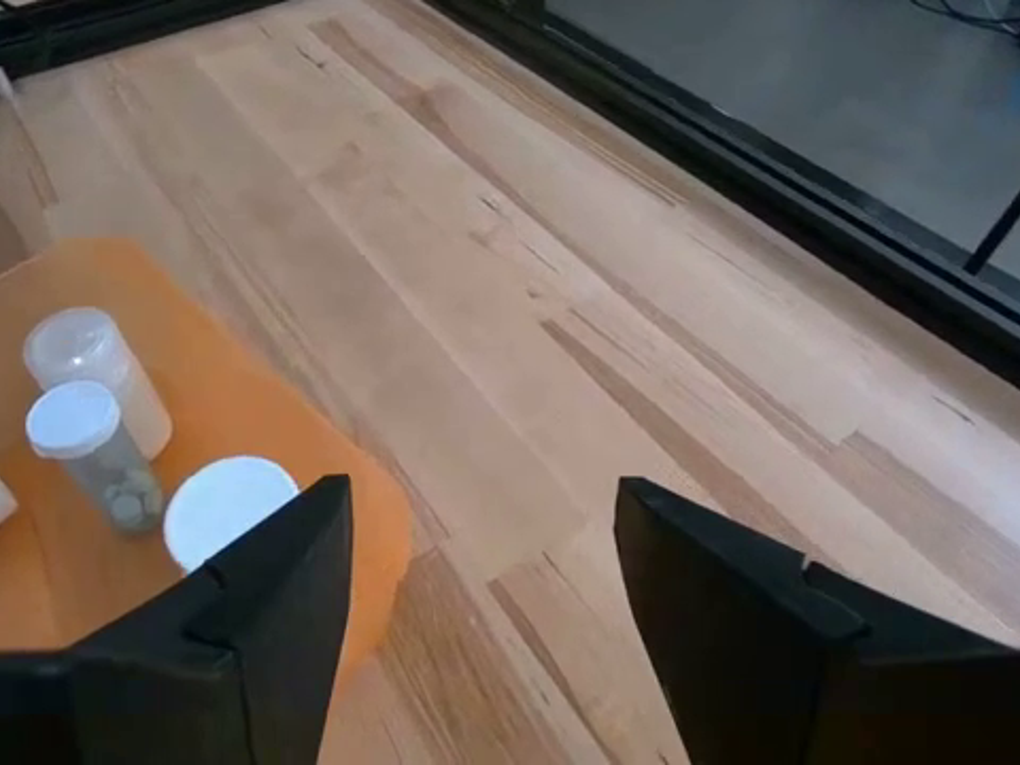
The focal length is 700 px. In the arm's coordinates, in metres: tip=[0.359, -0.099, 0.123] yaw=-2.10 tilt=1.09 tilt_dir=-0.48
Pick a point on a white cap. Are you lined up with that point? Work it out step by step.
White cap: pixel (73, 413)
Where the gripper would land if it went straight down: (506, 737)
Error right in the image ≈ -0.127 m
Error up in the image ≈ 0.076 m
Image right, in the arm's axes = (cos(yaw), sin(yaw)) = (cos(-2.10), sin(-2.10)) = (-0.505, -0.863)
Image up, in the arm's axes = (-sin(yaw), cos(yaw)) = (0.863, -0.505)
Move = error right * image right + error up * image up = -0.127 * (-0.505, -0.863) + 0.076 * (0.863, -0.505) = (0.130, 0.071) m
Goal = tip + move = (0.359, -0.099) + (0.130, 0.071) = (0.489, -0.028) m
Length of the move = sqrt(0.130^2 + 0.071^2) = 0.148 m
Lined up (within 0.02 m)? 0.148 >= 0.02, so no
